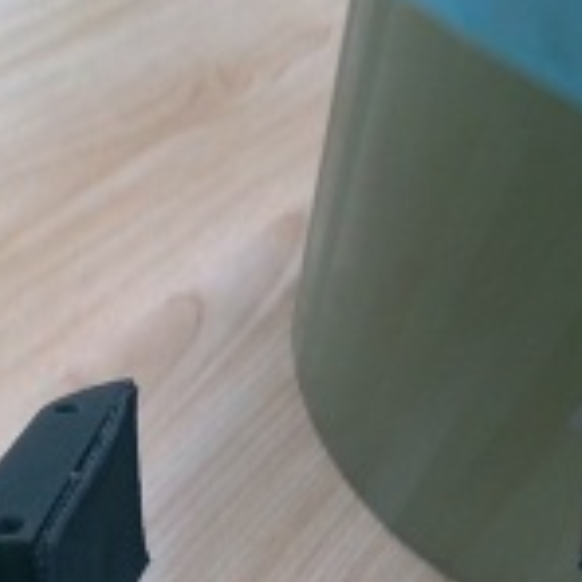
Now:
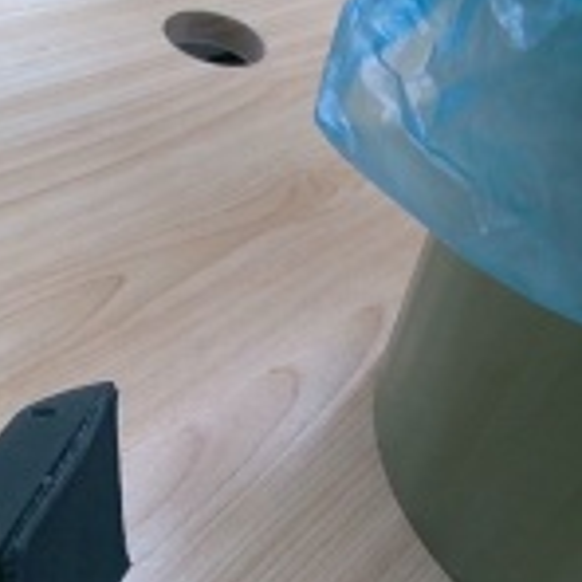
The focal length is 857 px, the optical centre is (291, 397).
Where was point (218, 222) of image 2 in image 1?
[109, 131]
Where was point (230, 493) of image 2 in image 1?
hidden
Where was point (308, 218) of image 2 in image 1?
[217, 117]
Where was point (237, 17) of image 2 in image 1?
out of view
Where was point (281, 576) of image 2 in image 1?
[180, 540]
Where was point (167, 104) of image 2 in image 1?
out of view
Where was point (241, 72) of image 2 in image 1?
out of view
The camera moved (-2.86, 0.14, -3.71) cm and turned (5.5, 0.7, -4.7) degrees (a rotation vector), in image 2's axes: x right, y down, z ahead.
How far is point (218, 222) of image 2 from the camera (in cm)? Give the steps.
Same point in image 1: (109, 131)
Lens distortion: small
With the camera's turn undone = (109, 131) rotated by (-5.5, -0.7, 4.7) degrees = (121, 204)
Shift in x = 121 − 218 = -97 px
Pixels from centre = 121 − 291 = -170 px
Depth = (focal length × move right − pixels from centre × move ahead) / shift = (857 × (-2.86) − (-170) × (-3.71)) / (-97) = (-2451.02 − 630.7) / (-97) = -3081.72 / (-97) = 31.8 cm
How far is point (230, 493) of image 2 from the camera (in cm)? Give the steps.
Same point in image 1: hidden, so can't triangulate
Depth by eye ≈ 24.3 cm
